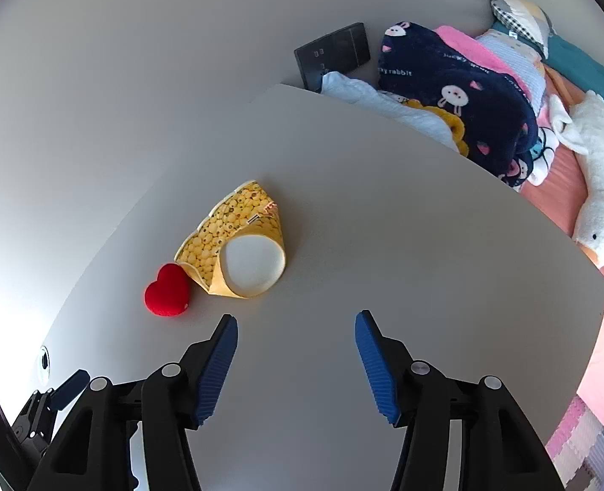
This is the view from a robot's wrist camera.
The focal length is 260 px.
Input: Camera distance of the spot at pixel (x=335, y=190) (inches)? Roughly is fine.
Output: 9
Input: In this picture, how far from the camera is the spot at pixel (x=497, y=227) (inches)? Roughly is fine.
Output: 7
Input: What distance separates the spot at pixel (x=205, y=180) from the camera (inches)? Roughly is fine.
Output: 11
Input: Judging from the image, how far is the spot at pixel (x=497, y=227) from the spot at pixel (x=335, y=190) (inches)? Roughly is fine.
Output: 6
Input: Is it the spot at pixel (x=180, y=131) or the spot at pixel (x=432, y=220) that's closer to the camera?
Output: spot at pixel (x=432, y=220)
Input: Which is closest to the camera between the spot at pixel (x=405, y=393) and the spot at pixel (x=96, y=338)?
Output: spot at pixel (x=405, y=393)
